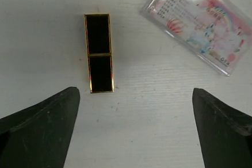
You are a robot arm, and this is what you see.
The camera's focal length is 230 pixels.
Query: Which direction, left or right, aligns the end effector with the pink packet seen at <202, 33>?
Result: right
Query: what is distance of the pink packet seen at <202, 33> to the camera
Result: 22.7 cm
